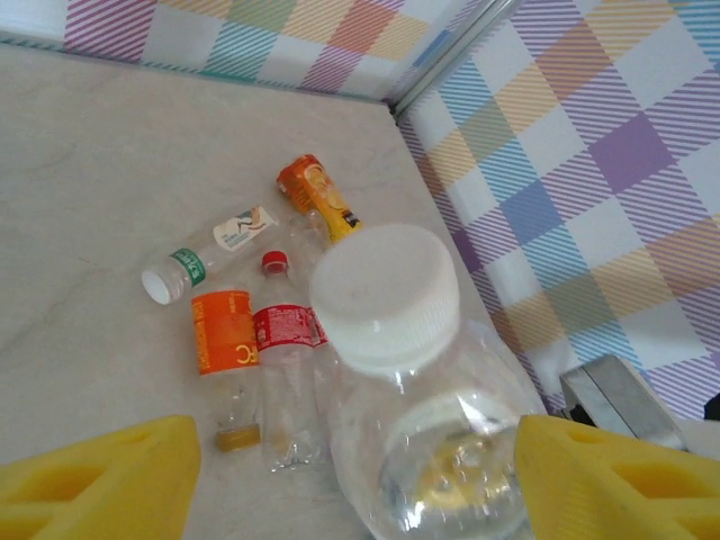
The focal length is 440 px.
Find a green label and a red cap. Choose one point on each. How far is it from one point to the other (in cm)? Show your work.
Green label: pixel (183, 255), depth ≈ 43.7 cm
Red cap: pixel (273, 259), depth ≈ 53.0 cm
Gap in the image plane ≈ 7.3 cm
Depth gap = 53.0 − 43.7 = 9.3 cm
Total distance = √(gap in the image plane² + depth gap²) = √(7.3² + 9.3²) = 11.8 cm
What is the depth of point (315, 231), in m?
0.58
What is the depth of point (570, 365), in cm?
76.4
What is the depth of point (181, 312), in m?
0.46
